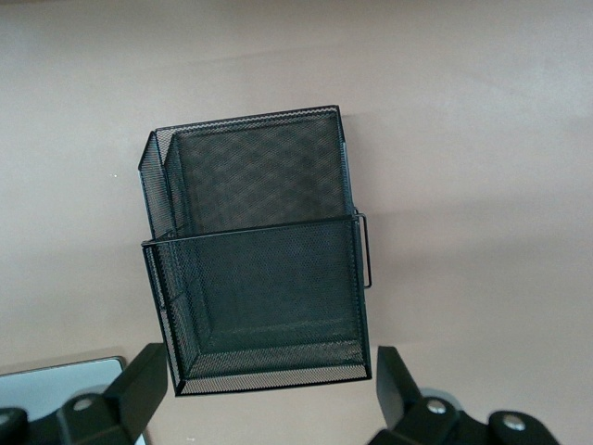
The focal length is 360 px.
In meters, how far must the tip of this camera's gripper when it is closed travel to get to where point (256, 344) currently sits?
0.419

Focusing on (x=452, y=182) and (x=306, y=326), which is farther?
(x=306, y=326)

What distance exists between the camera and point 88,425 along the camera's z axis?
9.6 cm

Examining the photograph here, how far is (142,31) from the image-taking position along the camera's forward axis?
0.511 meters

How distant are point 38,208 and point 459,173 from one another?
2.146 feet

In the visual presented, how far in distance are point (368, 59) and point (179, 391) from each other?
1.674 feet

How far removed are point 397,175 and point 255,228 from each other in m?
0.247

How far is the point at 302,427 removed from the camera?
616mm

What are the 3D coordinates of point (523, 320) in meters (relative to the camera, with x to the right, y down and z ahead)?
(0.358, 0.154, 0.567)

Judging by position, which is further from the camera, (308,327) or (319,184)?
(308,327)

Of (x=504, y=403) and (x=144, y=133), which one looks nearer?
(x=144, y=133)

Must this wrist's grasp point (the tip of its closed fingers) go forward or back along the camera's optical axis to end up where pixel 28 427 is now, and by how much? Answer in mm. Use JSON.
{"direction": "back", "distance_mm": 63}

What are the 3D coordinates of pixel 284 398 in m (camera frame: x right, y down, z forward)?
(-0.024, 0.296, 0.607)

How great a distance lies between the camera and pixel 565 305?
0.560 metres

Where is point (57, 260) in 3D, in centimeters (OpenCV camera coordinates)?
(-39.2, 5.9, 57.8)

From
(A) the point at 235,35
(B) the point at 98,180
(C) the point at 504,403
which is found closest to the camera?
(A) the point at 235,35

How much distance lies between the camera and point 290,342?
55.9cm

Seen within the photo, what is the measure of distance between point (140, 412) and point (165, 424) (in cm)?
60.4

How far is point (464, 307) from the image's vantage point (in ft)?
1.859

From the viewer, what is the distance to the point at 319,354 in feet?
1.589

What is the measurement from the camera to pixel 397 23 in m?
0.496

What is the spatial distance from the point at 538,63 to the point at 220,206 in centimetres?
50.1

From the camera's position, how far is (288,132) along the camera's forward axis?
525 mm

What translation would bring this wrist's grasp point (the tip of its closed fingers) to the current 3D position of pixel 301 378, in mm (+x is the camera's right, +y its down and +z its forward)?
(14, 131, 276)

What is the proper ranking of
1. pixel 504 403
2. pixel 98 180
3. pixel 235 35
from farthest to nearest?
1. pixel 504 403
2. pixel 98 180
3. pixel 235 35

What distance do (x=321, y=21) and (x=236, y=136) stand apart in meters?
0.201

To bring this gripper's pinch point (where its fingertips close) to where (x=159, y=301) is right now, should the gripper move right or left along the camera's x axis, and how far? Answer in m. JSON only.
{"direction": "left", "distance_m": 0.158}
